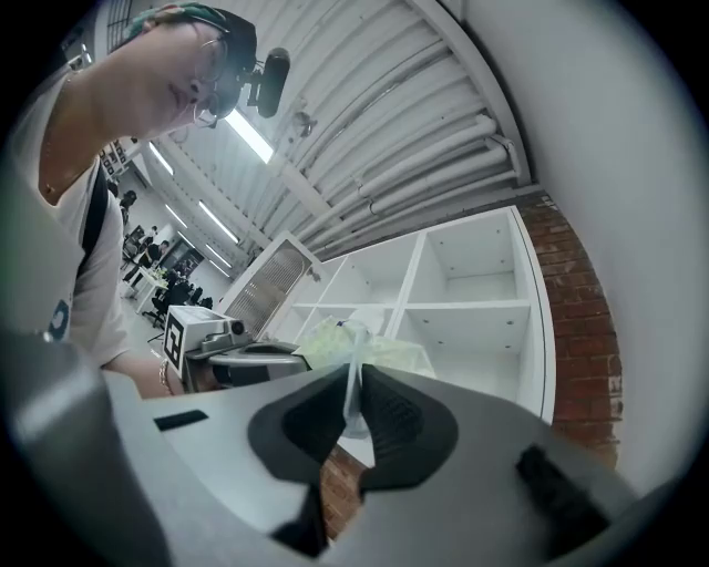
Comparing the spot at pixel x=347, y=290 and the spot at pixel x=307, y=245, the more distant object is the spot at pixel x=307, y=245.
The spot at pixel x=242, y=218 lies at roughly 2.92 m from the camera.
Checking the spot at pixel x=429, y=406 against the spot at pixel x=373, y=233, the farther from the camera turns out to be the spot at pixel x=373, y=233.
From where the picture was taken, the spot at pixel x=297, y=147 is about 1.42 m away.
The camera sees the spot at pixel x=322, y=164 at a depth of 1.52 m.
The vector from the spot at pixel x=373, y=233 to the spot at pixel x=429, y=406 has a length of 1.59 m.
